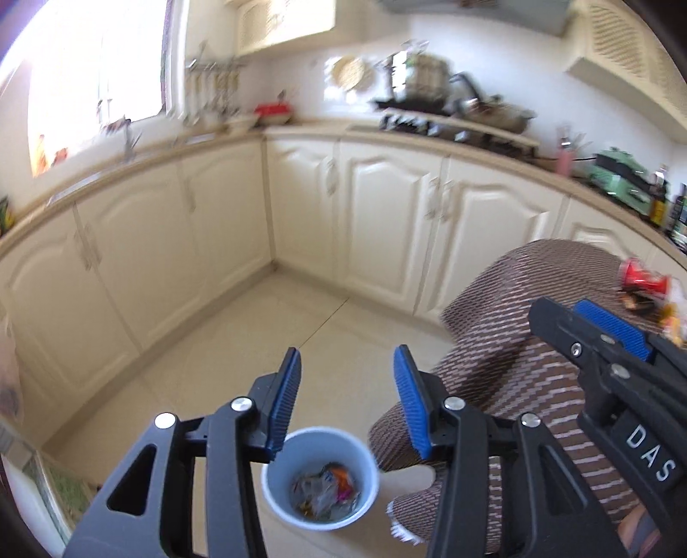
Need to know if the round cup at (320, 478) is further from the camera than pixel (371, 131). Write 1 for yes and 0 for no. 0
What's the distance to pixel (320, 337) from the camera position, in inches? 45.2 in, roughly.
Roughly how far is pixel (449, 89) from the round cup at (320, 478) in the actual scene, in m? About 1.515 m.
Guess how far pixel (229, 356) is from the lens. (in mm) Estimated at 1025 mm.
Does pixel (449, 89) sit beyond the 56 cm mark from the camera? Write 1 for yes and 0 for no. 1
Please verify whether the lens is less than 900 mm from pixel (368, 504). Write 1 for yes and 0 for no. 1
